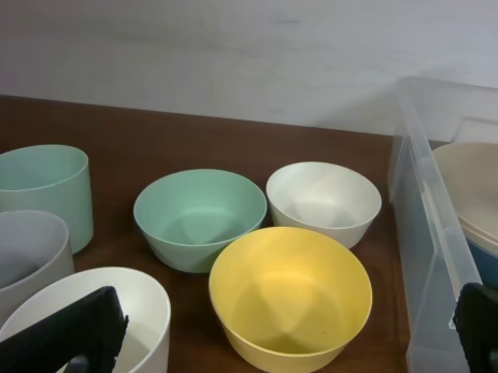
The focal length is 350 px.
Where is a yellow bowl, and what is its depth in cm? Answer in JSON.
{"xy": [288, 280], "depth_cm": 30.7}
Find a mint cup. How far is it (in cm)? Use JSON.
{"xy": [32, 178], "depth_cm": 31.2}
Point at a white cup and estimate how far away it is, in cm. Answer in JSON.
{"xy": [9, 247], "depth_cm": 23.9}
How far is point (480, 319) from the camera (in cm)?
8.5
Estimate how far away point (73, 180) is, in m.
0.284
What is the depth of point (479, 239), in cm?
28.4
